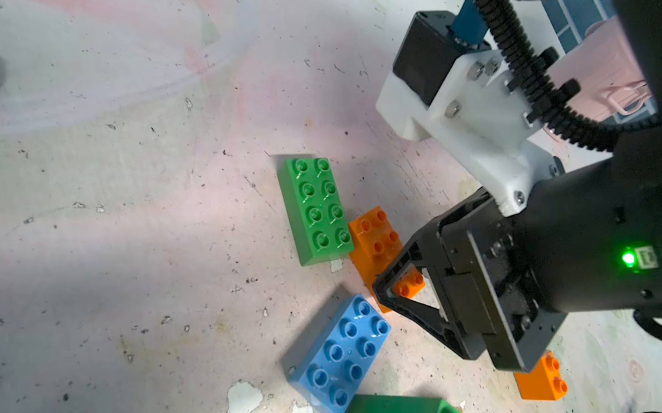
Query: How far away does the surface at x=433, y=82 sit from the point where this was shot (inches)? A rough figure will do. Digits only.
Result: 6
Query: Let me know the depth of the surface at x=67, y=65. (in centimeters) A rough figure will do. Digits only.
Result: 20
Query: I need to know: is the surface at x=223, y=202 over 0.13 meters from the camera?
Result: Yes
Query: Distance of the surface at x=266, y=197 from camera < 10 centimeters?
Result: No
